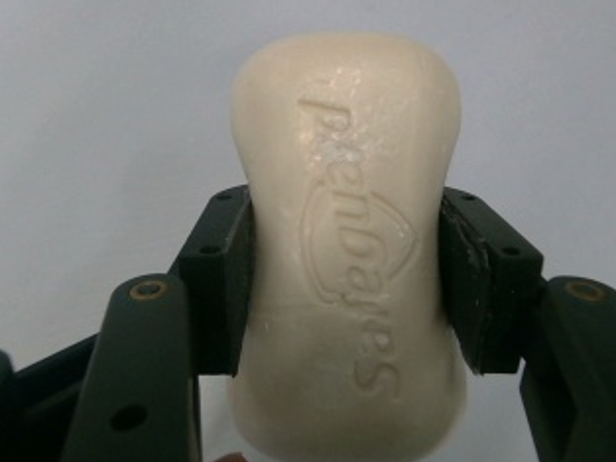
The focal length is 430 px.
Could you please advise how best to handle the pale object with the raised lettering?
Grip it gently but securely around its narrow middle, as its smooth surface could become slippery if wet.
What's the z-distance of the soap at pixel (351, 260) from the camera in centimetres? Return JSON.
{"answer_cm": 7.6}
how far away is the point at (506, 337) from the camera in this shot
[centimetres] Return JSON.
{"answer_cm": 7.3}
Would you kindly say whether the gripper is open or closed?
Closed around an object
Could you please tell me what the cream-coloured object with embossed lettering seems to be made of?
It seems to be made of solid soap.
Which object, the point at (398, 34) or the point at (382, 299), has more distance to the camera? Return JSON.
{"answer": "point at (398, 34)"}
